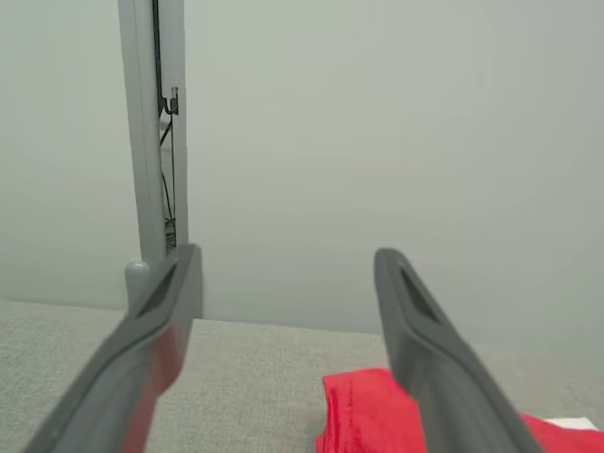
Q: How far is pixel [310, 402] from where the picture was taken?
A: Close to 0.308 metres.
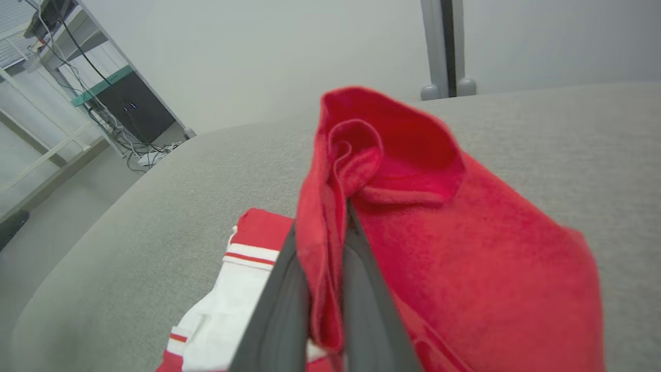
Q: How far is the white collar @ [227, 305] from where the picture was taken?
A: Close to 0.189 metres.
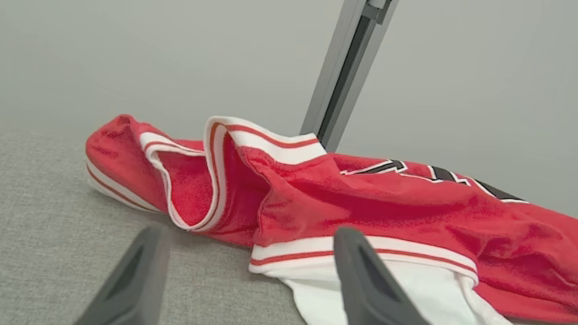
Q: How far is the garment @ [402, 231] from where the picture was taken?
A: Close to 0.287 metres.
